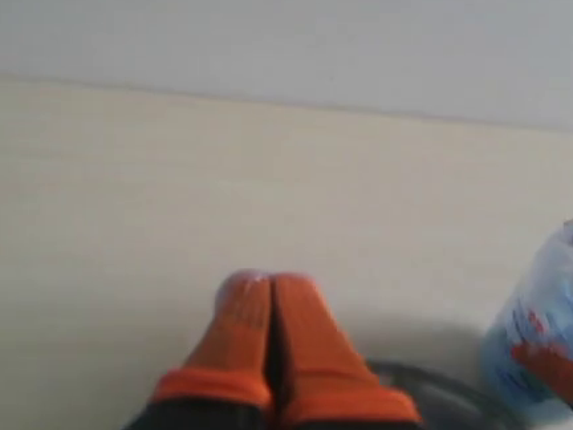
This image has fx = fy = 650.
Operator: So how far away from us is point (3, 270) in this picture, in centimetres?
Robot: approx. 47.5 centimetres
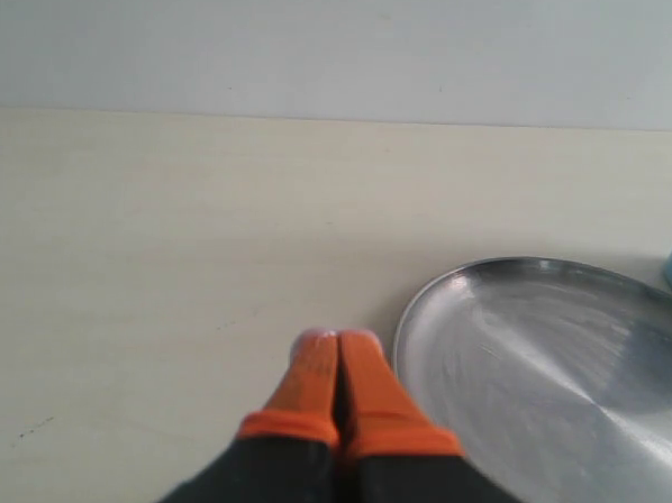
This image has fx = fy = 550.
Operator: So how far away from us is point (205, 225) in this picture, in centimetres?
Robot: approx. 46.9 centimetres
